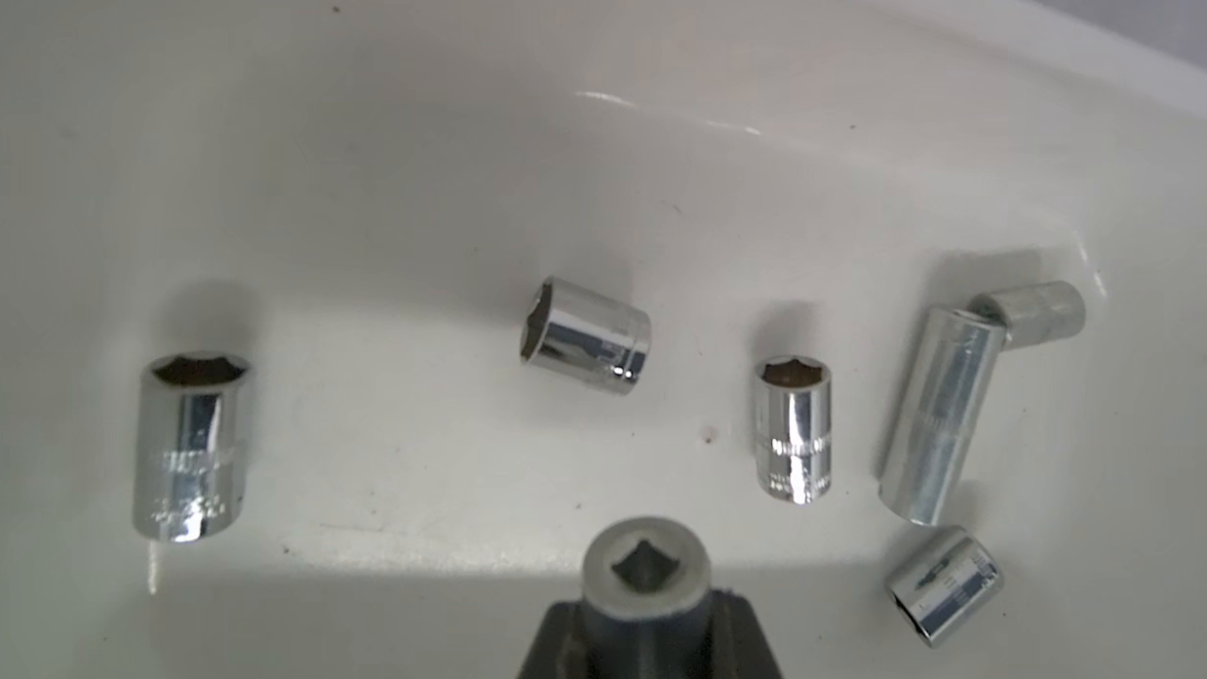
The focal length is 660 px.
the short silver socket located at <586, 334> end-to-end length - 2 cm.
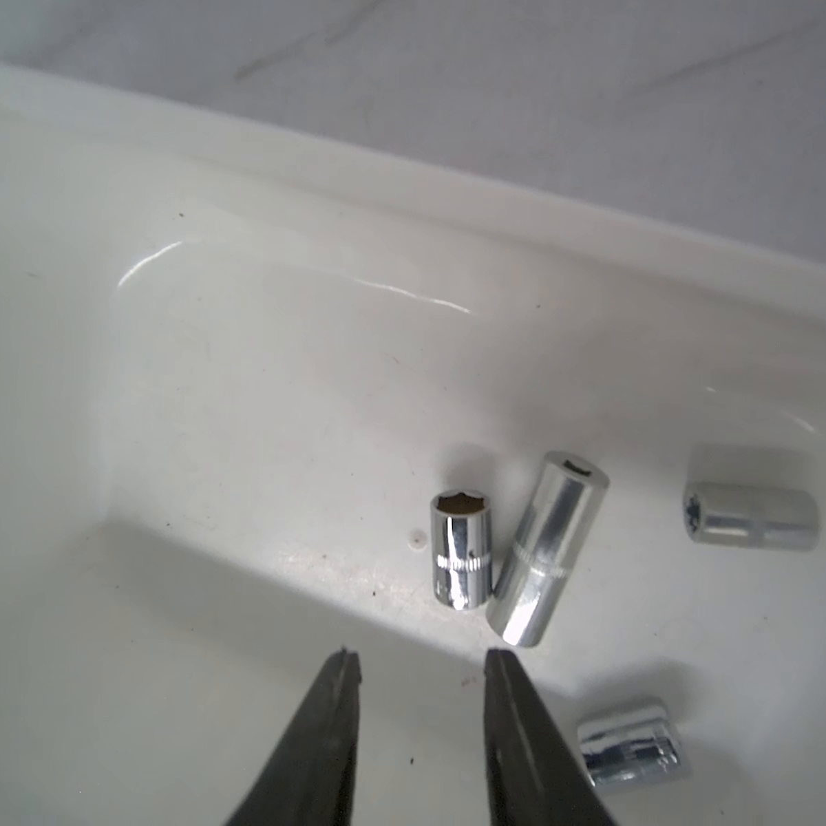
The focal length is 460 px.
the short socket located at <460, 509> end-to-end length - 3 cm.
